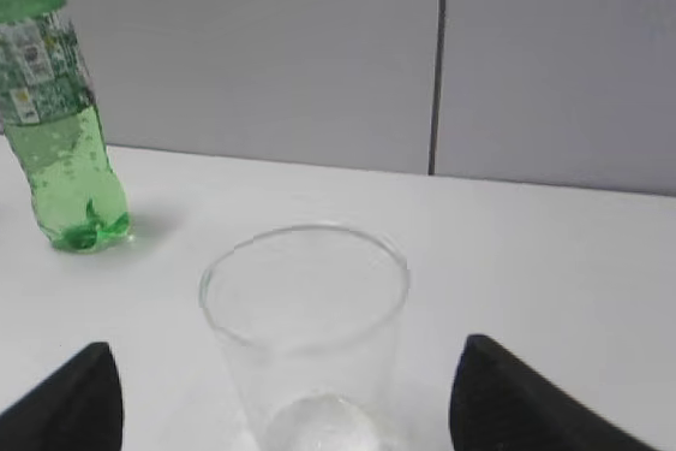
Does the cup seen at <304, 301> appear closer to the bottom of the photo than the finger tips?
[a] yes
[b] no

[b]

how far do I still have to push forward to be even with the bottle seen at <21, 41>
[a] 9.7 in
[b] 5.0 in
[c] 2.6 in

[a]

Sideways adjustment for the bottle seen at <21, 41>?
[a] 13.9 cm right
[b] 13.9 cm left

[b]

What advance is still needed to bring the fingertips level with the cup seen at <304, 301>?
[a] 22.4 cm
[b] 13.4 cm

[b]

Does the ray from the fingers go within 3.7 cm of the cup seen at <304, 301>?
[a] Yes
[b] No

[b]

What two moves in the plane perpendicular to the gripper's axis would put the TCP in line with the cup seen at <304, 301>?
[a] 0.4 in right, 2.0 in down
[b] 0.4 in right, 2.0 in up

[a]

